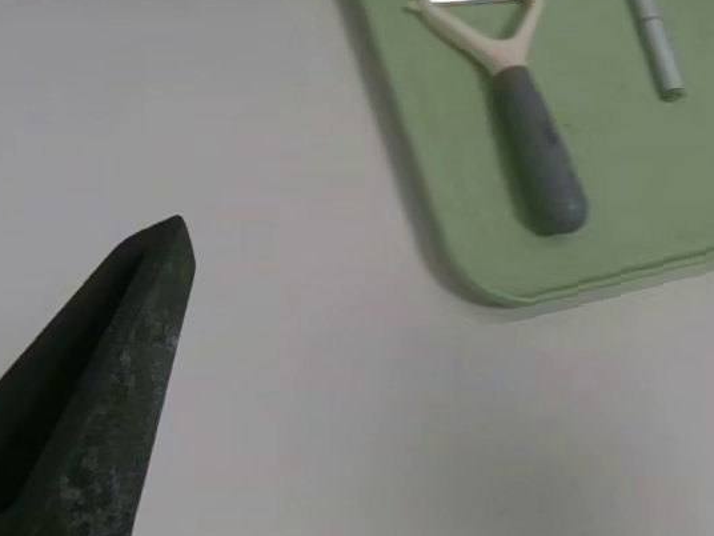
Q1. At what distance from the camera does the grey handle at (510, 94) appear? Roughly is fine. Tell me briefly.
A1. I'd say 40 cm.

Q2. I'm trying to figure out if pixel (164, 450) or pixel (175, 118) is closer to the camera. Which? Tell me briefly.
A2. I'd say pixel (164, 450).

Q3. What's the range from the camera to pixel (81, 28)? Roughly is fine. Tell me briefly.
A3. Roughly 38 cm.

